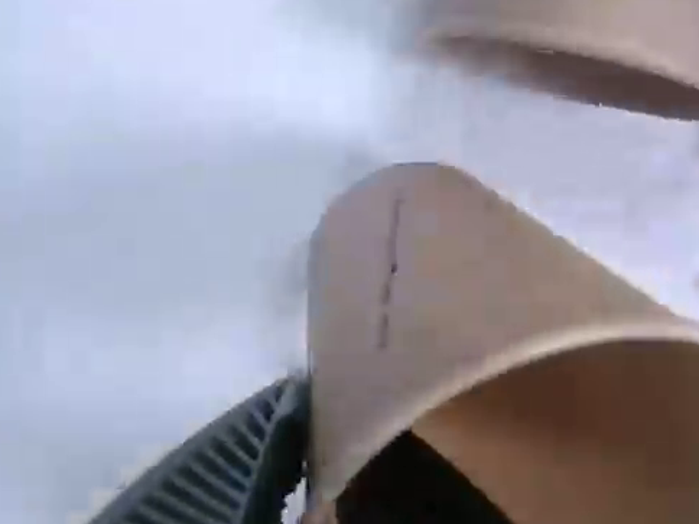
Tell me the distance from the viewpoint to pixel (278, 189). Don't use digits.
Twenty-one centimetres.
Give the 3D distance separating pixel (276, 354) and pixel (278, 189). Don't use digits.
Six centimetres.
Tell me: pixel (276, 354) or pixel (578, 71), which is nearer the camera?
Pixel (578, 71).
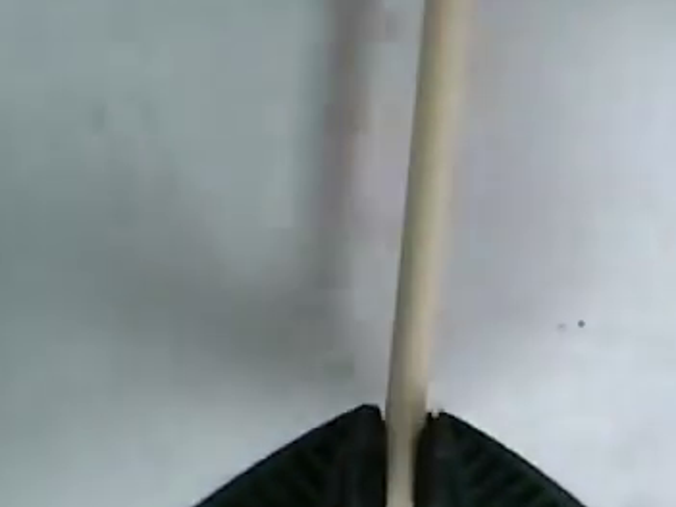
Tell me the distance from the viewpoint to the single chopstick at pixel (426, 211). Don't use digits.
Thirteen centimetres.
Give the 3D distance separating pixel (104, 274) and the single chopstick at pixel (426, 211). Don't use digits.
Five centimetres.
